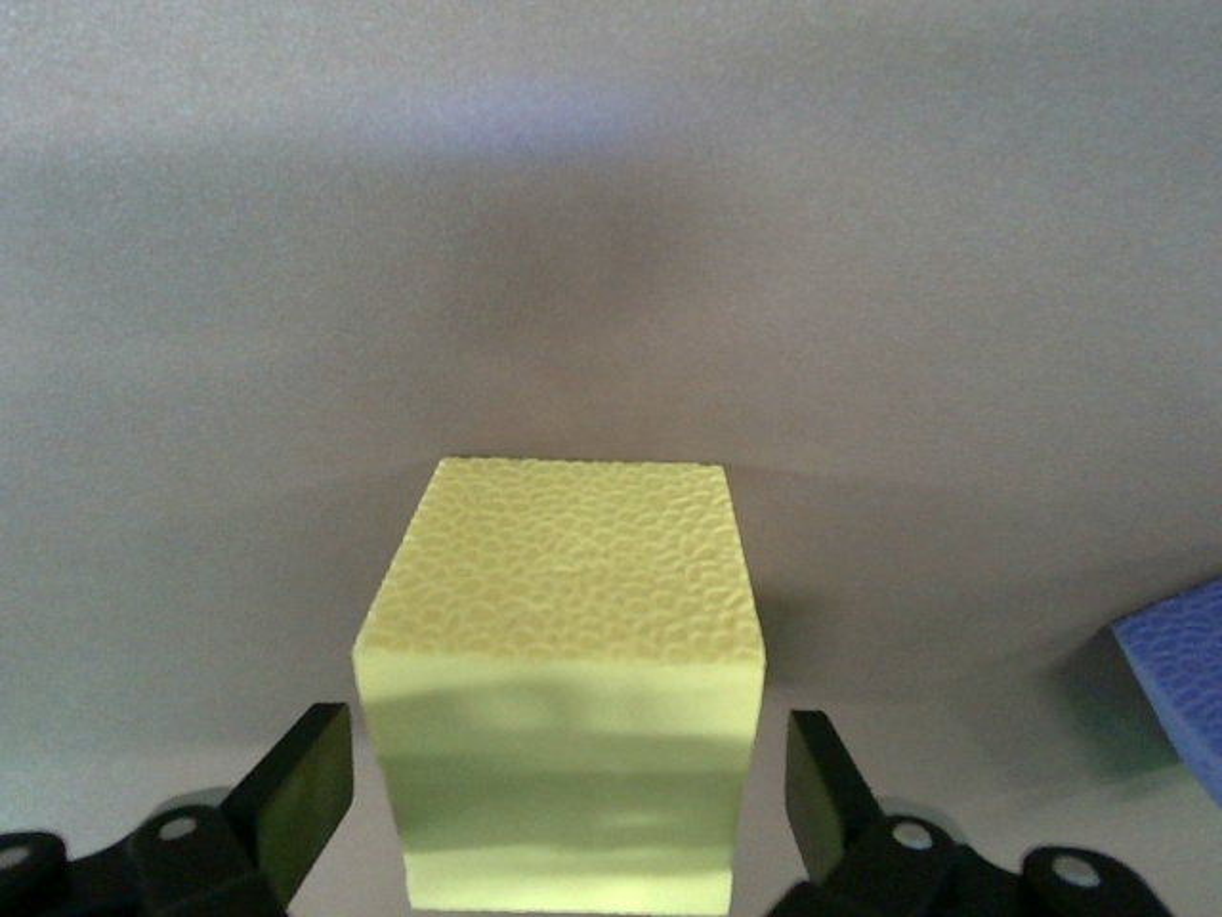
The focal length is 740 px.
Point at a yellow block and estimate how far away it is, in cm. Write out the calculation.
Pixel: (558, 658)
Opposite edges: (357, 681), (760, 691)
Span in the image = √((760 − 357)² + (691 − 681)²) = 403 px
Real span ≈ 5.9 cm
Distance = focal length × real span ÷ span in the image = 740 × 5.9 ÷ 403 = 10.8 cm
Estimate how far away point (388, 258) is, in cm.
13.4
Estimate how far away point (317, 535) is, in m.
0.164
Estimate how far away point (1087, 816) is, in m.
0.209
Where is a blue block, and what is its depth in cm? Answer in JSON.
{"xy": [1173, 639], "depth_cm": 16.2}
